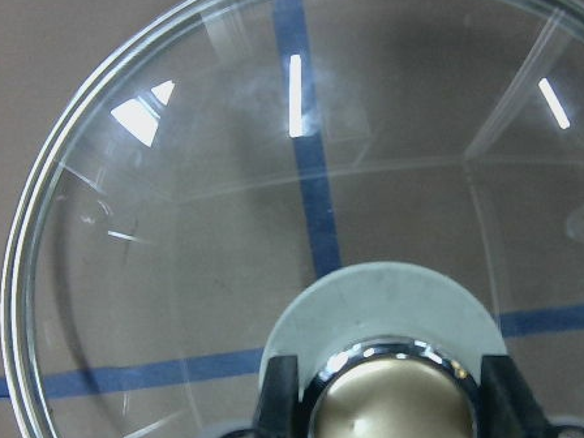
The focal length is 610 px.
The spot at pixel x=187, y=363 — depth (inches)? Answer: Approx. 9.1 inches
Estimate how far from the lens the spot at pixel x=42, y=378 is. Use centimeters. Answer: Approx. 23.0 centimeters
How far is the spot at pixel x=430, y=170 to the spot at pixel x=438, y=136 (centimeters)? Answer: Approx. 1.2 centimeters
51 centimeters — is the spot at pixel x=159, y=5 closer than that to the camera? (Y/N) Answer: Y
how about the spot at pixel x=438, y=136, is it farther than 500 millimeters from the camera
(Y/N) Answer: N
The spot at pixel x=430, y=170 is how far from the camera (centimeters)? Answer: Approx. 20.8 centimeters
